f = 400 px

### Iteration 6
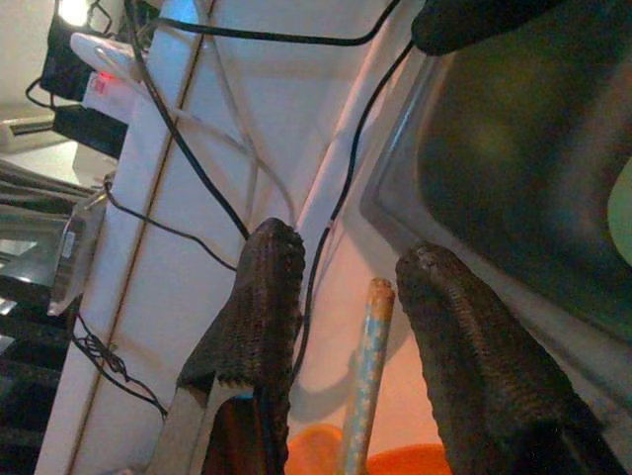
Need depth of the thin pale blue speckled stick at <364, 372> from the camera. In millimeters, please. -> Looks like 107 millimeters.
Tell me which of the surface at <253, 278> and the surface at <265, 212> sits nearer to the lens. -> Going with the surface at <253, 278>.

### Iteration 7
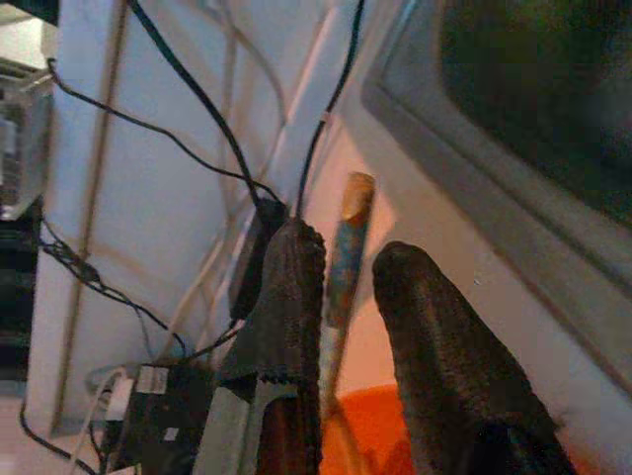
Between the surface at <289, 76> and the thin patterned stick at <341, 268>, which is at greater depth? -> The surface at <289, 76> is the more distant one.
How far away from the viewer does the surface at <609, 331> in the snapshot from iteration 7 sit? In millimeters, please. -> About 120 millimeters.
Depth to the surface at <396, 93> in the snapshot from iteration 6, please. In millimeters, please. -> Around 404 millimeters.
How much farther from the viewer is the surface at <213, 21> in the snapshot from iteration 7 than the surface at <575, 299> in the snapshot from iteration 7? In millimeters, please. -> Around 193 millimeters deeper.
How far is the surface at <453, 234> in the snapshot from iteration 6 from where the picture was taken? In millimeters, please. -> The depth is 269 millimeters.
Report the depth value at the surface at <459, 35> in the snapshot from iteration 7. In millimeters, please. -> The camera is 260 millimeters from the surface at <459, 35> in the snapshot from iteration 7.
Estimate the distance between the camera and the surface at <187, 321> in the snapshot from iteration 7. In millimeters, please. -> I'd estimate 522 millimeters.
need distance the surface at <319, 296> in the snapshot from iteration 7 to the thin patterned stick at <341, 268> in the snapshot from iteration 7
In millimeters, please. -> ~24 millimeters
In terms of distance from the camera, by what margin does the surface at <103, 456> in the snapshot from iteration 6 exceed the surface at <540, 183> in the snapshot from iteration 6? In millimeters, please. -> That's about 201 millimeters.
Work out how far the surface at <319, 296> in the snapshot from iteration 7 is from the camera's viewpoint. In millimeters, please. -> About 83 millimeters from the camera.
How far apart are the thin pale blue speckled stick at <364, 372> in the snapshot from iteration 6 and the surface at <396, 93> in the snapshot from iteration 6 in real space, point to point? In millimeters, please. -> Estimated: 357 millimeters.
